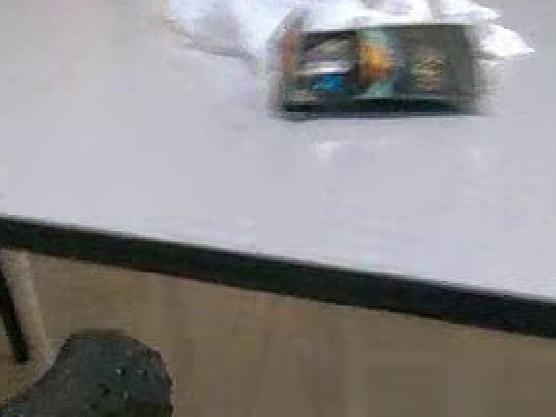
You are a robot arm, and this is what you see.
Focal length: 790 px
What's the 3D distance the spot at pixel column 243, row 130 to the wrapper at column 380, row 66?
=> 6.7 cm
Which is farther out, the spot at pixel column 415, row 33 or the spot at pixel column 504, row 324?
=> the spot at pixel column 415, row 33
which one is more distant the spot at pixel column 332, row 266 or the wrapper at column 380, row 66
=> the wrapper at column 380, row 66
